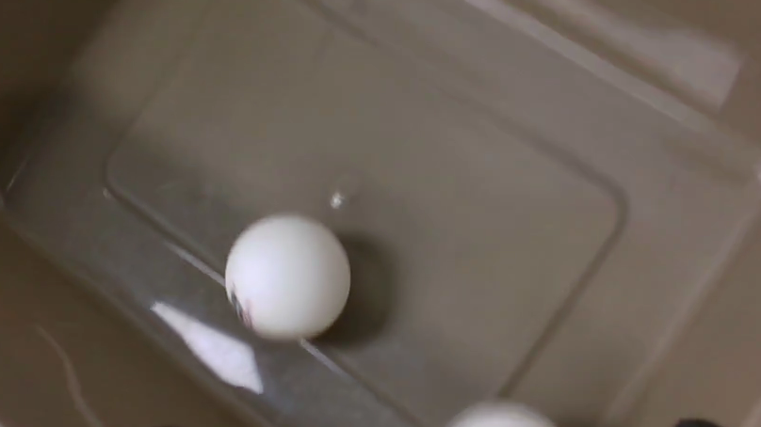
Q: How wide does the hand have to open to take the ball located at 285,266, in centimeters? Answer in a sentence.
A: Width-wise, the ball located at 285,266 comes in at 4.0 centimetres.
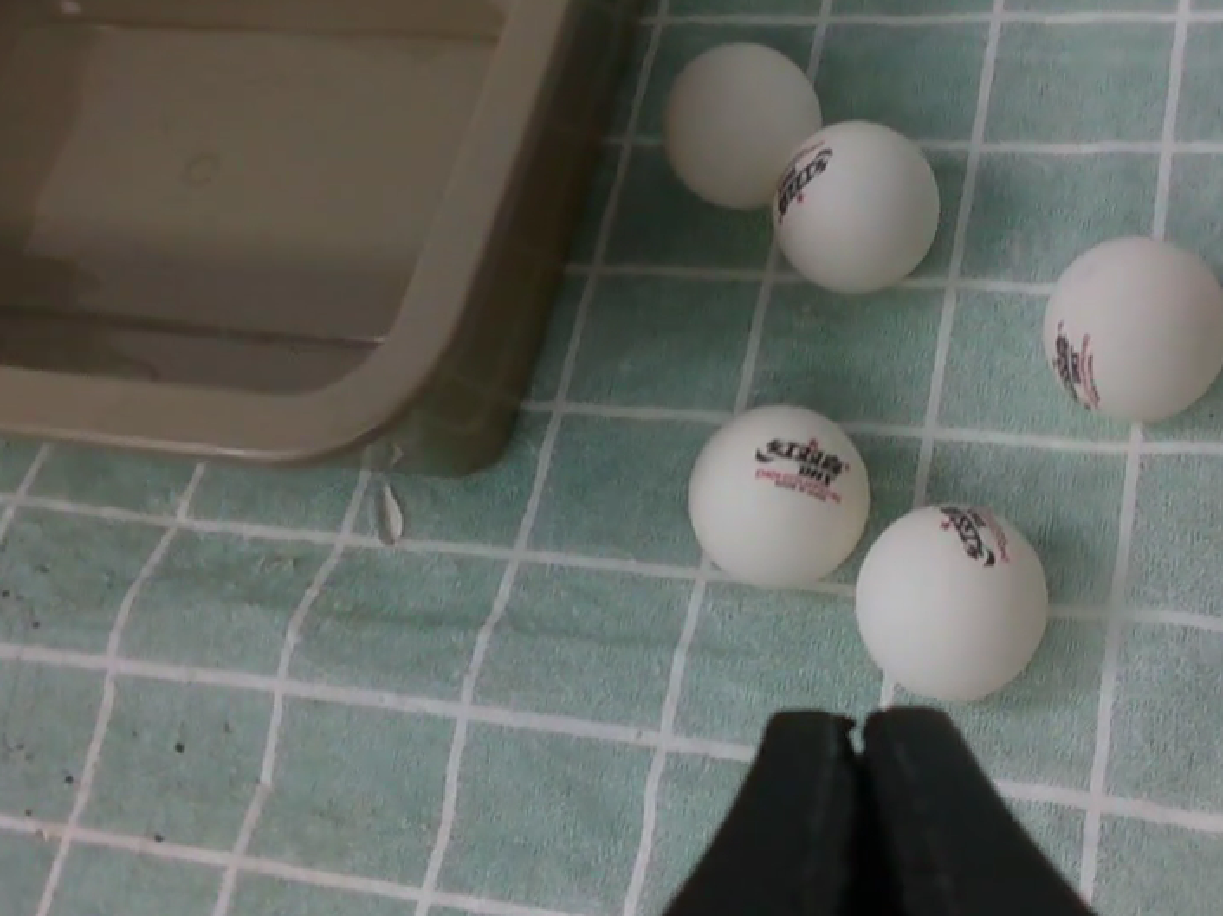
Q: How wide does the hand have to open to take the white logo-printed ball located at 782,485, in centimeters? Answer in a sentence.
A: Width-wise, the white logo-printed ball located at 782,485 comes in at 4.0 centimetres.
